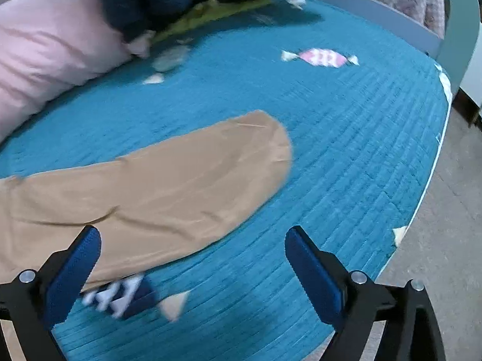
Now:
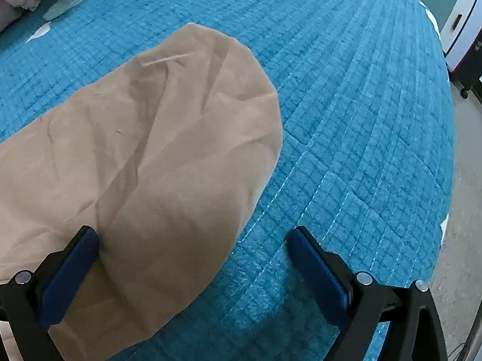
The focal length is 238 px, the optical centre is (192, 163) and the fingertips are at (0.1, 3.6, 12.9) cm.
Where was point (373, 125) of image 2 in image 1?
[349, 166]
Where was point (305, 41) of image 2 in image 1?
[320, 115]
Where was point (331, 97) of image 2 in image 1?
[326, 149]
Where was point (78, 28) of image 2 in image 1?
[184, 86]
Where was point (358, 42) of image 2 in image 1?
[358, 113]
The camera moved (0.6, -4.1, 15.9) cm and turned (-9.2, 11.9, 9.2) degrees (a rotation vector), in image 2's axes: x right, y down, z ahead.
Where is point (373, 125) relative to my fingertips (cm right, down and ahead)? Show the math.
Match in image 1: (349, 166)
Lens distortion: large, but it mostly cancels out here
With the camera's turn undone = (349, 166) rotated by (9.2, -11.9, -9.2) degrees = (284, 110)
Disparity in x = 284 - 373 = -89 px
Pixels from centre = 284 - 192 = 92 px
Depth = (focal length * move right - pixels from centre * move ahead) / disparity = (238 * 0.6 - 92 * 15.9) / (-89) = (142.8 - 1462.8) / (-89) = -1320 / (-89) = 14.8 cm
Right of the camera ≈ 14.5 cm
Down from the camera ≈ -3.0 cm
From the fingertips = (right, down, depth) - fingertips = (14.5, -3.0, 14.8) - (0.1, 3.6, 12.9) = (14.4, -6.6, 1.9) cm
Is that point where the fingertips would close? no
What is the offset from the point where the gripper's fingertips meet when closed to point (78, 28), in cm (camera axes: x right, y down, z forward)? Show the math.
Match in image 1: (184, 86)
Lens distortion: too large to triangulate
Estimated depth ≈ 21.8 cm
Right of the camera ≈ -13.1 cm
Down from the camera ≈ -15.6 cm
From the fingertips = (right, down, depth) - fingertips = (-13.1, -15.6, 21.8) - (0.1, 3.6, 12.9) = (-13.2, -19.2, 8.9) cm
Is that point where the fingertips would close? no
